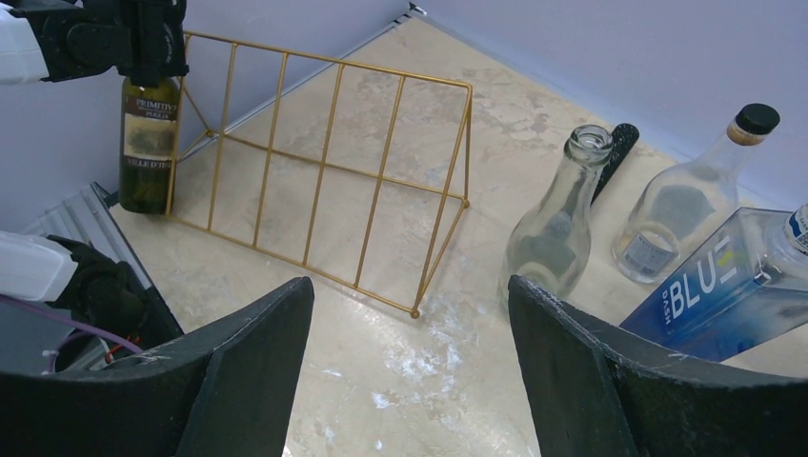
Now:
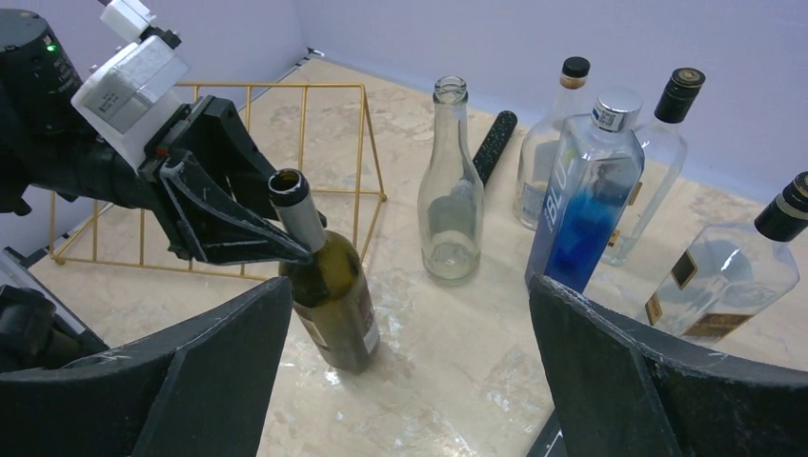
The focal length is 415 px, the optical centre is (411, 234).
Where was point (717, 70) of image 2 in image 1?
out of view
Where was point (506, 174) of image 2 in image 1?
[613, 203]
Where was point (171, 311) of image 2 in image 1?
[230, 285]
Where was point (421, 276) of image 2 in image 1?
[491, 307]
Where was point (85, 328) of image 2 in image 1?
[151, 285]
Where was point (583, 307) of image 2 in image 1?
on the gripper
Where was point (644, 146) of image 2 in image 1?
out of view
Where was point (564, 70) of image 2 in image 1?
[739, 119]
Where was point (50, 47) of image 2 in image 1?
moved
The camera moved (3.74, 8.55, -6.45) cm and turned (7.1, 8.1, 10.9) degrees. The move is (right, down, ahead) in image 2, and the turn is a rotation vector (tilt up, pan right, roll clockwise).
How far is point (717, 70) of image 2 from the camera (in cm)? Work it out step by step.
In image 1: out of view, so can't triangulate
Estimated depth ≈ 57.3 cm
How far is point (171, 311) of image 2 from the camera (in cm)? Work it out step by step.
In image 1: (230, 285)
Lens distortion: small
Without the rotation = (230, 285) rotated by (-7.1, -8.1, -10.9) degrees = (168, 387)
Parallax in y = 387 - 311 = 76 px
Pixels from centre = 387 - 234 = 153 px
Depth = (focal length · move down - pixels from centre · move ahead) / parallax = (415 · 8.55 - 153 · (-6.45)) / 76 = (3548.25 - (-986.85)) / 76 = 4535.1 / 76 = 59.7 cm
